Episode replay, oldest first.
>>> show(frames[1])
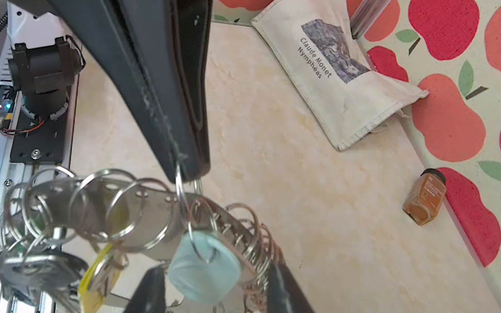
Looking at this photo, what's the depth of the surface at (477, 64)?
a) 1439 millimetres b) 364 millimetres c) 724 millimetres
c
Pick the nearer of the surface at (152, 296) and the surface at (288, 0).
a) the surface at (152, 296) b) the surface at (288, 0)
a
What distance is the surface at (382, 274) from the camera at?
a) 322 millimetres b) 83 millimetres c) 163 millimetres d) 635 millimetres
d
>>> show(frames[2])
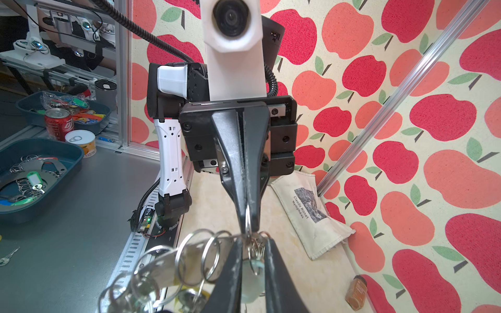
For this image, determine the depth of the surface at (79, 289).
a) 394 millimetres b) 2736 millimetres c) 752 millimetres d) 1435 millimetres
a
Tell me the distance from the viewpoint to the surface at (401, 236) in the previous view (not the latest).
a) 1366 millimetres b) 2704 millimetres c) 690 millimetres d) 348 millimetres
c
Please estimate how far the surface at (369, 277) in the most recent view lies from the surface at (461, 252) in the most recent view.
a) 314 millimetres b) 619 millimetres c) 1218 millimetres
a
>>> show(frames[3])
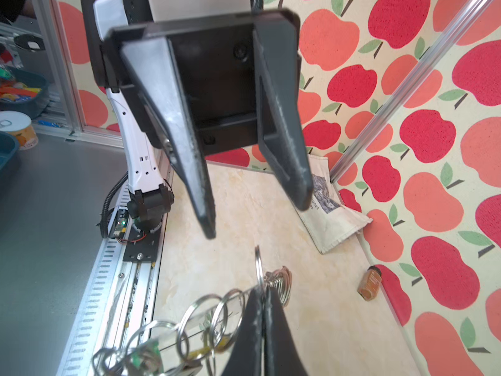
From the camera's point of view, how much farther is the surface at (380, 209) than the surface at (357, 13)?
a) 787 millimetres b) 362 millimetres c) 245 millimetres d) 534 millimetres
c
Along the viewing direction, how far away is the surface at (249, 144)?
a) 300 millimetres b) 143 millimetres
b
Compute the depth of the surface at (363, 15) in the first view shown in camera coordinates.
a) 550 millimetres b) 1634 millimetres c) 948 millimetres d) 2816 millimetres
c
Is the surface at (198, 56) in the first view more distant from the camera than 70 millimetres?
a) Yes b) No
a
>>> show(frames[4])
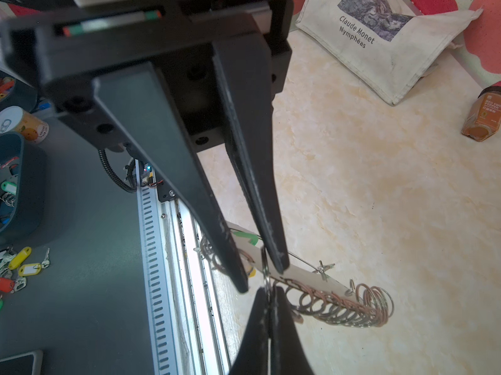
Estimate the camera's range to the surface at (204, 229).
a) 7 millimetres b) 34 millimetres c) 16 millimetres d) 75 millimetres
d
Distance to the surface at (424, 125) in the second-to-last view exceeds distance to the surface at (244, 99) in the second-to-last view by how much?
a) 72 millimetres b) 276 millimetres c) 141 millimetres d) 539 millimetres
d
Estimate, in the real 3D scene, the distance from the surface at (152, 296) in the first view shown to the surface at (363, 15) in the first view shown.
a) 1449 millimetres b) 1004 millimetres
b
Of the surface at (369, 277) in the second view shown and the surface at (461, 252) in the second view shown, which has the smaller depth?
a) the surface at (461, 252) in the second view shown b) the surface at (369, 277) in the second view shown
a
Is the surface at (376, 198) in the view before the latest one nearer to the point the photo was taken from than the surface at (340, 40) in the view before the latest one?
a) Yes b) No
b
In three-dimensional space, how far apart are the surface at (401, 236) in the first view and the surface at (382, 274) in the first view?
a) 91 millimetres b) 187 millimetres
a
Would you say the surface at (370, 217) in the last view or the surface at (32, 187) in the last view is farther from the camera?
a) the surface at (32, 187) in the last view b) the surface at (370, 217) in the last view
a
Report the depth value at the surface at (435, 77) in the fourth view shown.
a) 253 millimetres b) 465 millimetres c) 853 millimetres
b
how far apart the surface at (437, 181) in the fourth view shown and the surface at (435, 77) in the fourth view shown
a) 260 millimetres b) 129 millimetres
a
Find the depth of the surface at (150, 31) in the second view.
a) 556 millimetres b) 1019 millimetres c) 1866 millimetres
a
